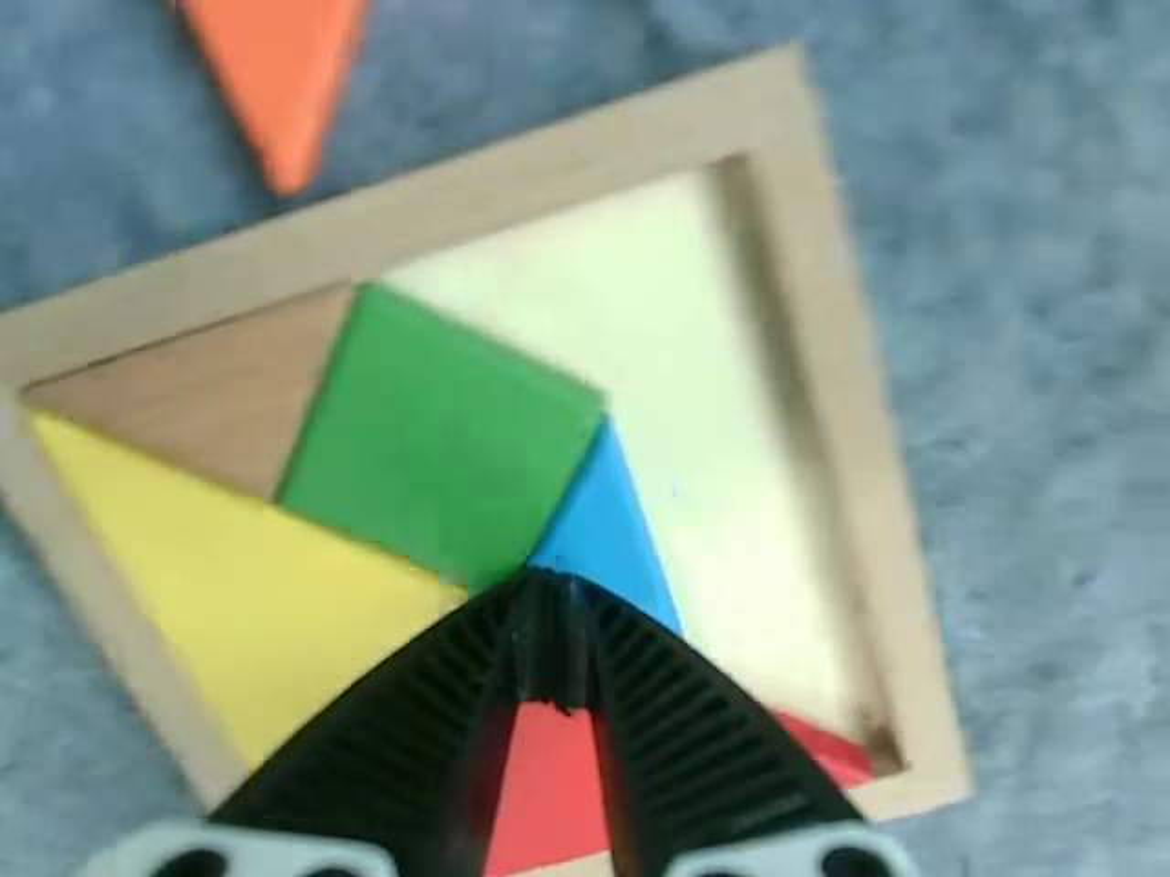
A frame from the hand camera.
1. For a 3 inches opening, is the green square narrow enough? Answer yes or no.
yes
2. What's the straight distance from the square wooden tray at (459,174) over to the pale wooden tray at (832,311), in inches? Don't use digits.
two inches
